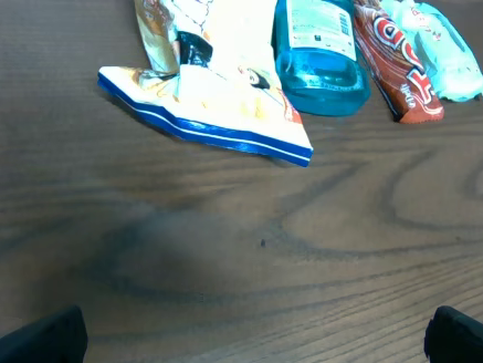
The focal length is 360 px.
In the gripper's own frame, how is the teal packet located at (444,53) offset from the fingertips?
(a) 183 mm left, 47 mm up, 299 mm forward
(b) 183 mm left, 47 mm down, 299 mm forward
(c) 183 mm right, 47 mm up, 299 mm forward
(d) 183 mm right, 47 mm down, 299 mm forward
(c) 183 mm right, 47 mm up, 299 mm forward
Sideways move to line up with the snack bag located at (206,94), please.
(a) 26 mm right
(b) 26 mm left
(b) 26 mm left
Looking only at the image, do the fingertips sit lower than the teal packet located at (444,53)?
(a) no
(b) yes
(b) yes
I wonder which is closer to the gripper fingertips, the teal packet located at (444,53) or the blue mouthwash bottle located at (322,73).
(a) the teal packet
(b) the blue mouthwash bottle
(b) the blue mouthwash bottle
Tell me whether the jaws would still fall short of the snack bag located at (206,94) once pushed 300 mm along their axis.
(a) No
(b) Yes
(a) No
